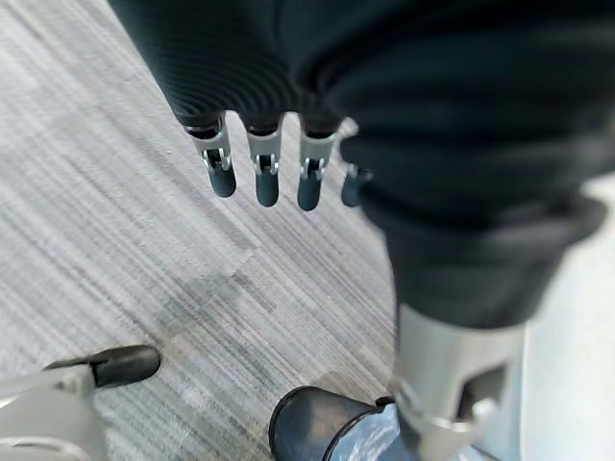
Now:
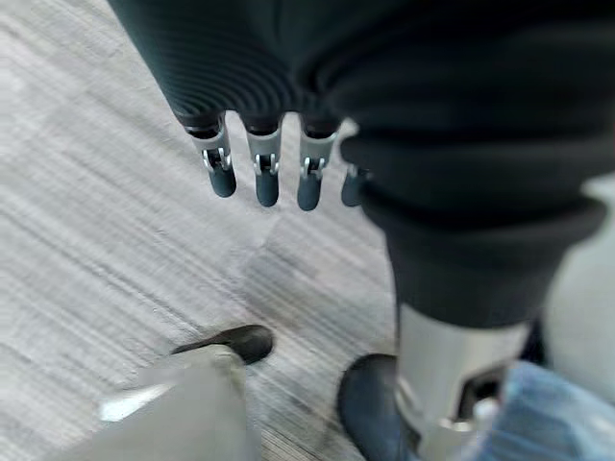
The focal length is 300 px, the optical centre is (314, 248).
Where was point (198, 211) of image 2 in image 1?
[180, 235]
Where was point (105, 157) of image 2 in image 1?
[103, 169]
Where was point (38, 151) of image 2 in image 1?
[38, 150]
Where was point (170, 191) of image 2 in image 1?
[158, 212]
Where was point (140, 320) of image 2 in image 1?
[103, 325]
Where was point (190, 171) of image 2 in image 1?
[181, 198]
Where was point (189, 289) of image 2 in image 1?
[156, 304]
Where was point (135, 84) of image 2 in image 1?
[145, 111]
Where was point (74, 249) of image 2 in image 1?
[52, 248]
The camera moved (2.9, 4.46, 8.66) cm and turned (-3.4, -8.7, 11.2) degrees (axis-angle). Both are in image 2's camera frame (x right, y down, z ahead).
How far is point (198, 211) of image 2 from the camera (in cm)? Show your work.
Match in image 1: (180, 235)
Lens distortion: small
Without the rotation = (180, 235) rotated by (3.4, 8.7, -11.2) degrees = (229, 239)
Shift in x = 229 - 198 = 31 px
Pixels from centre = 229 - 314 = -85 px
Depth = (focal length × move right - pixels from centre × move ahead) / shift = (300 × 2.9 - (-85) × 8.66) / 31 = (870 - (-736.1)) / 31 = 1606.1 / 31 = 51.8 cm
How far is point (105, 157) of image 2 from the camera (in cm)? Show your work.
Match in image 1: (103, 169)
Lens distortion: small
Without the rotation = (103, 169) rotated by (3.4, 8.7, -11.2) degrees = (151, 193)
Shift in x = 151 - 105 = 46 px
Pixels from centre = 151 - 314 = -163 px
Depth = (focal length × move right - pixels from centre × move ahead) / shift = (300 × 2.9 - (-163) × 8.66) / 46 = (870 - (-1411.58)) / 46 = 2281.58 / 46 = 49.6 cm
